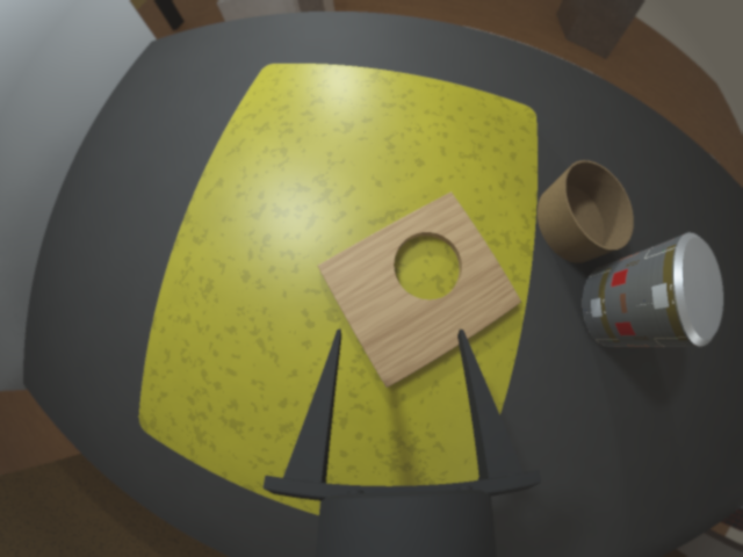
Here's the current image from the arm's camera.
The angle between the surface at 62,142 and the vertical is 0°.
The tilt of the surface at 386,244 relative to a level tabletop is 0°.
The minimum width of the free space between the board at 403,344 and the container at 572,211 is 6 cm.
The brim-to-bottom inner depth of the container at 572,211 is 4 cm.
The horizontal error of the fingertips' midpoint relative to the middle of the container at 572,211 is 19 cm.
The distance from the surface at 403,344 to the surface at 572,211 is 19 cm.
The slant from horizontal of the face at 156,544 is 90°.
